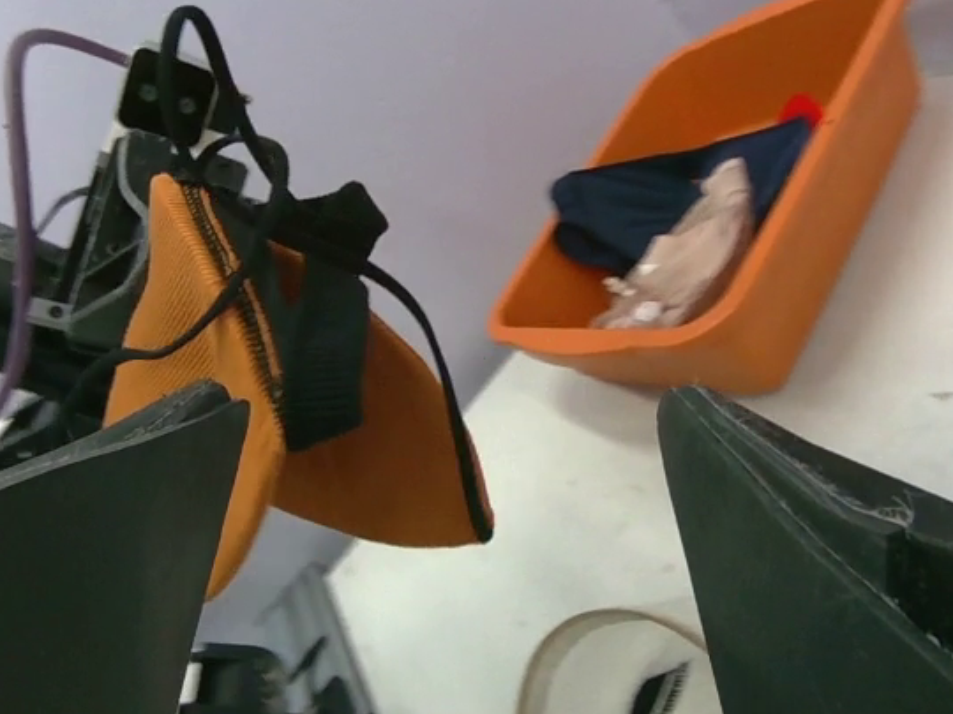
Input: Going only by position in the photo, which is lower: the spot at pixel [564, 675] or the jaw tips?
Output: The spot at pixel [564, 675]
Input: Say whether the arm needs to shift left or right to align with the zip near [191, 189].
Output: Left
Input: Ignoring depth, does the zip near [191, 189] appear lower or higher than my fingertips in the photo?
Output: Higher
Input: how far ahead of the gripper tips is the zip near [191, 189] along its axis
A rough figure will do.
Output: About 10 centimeters
